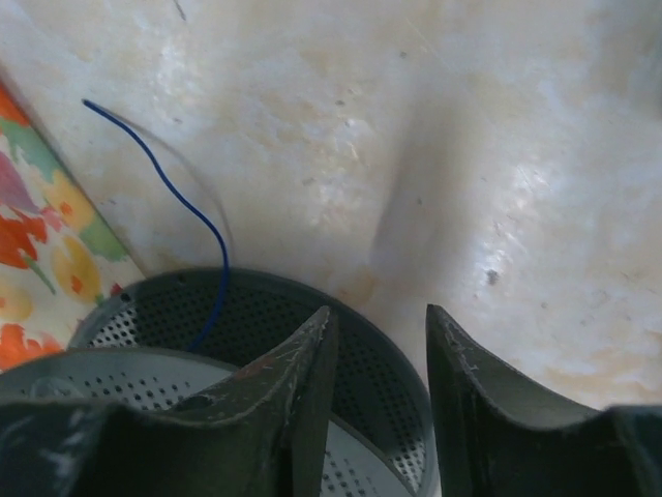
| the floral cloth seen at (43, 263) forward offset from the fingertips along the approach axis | 0.046 metres |
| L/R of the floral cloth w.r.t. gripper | left |
